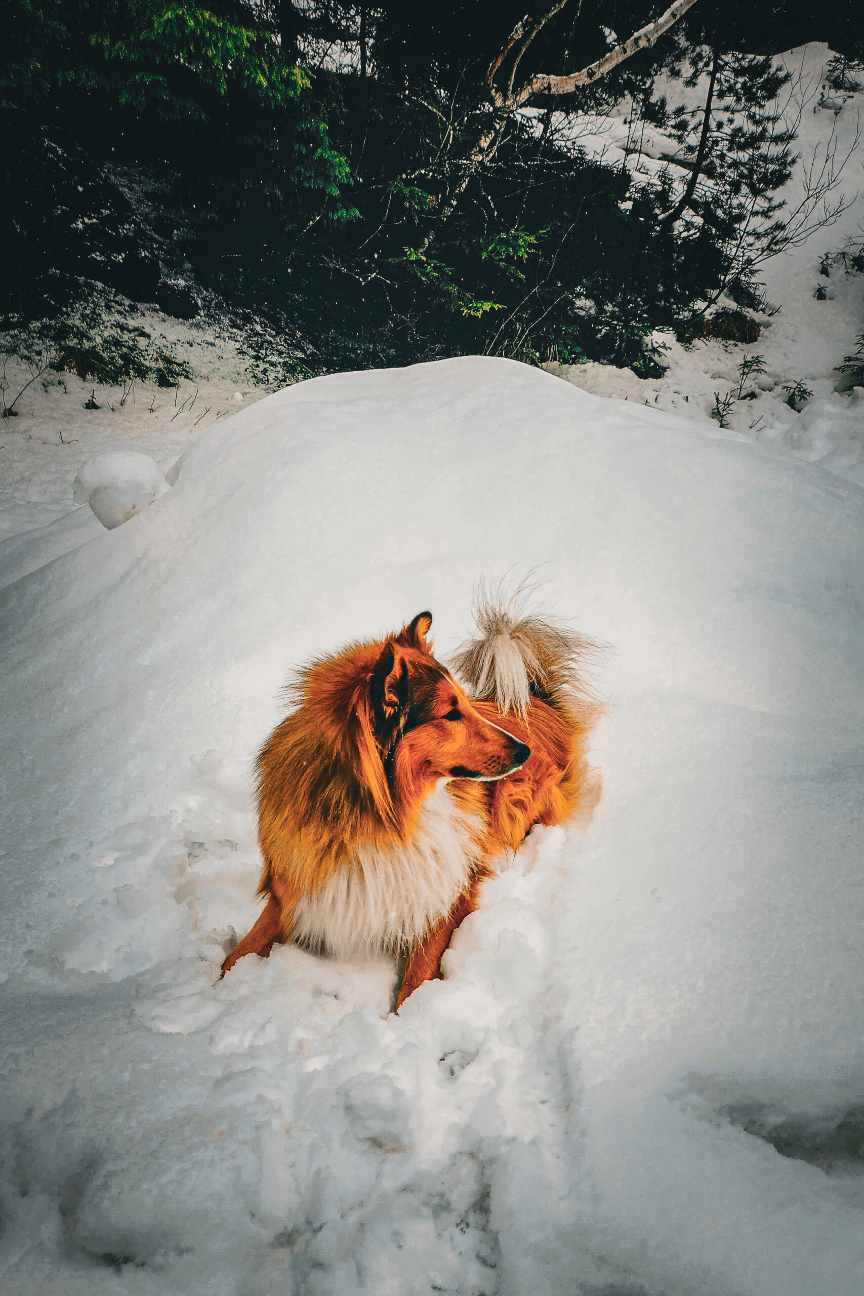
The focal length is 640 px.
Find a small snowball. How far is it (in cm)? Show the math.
Pixel: (118, 485)
Opposite edges: (73, 494), (165, 477)
Size in the image = √((165 - 73)² + (494 - 477)²) = 94 px
Physical size ≈ 21.0 cm
Depth = focal length × physical size / size in the image = 640 × 21.0 / 94 = 143.0 cm
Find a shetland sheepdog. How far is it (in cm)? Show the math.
Pixel: (416, 781)
Opposite edges: (221, 972), (564, 626)
Size in the image = √((564 - 221)² + (972 - 626)²) = 487 px
Physical size ≈ 54.4 cm
Depth = focal length × physical size / size in the image = 640 × 54.4 / 487 = 71.5 cm
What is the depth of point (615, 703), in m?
0.950
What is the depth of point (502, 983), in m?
0.693
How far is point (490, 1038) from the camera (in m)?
0.655
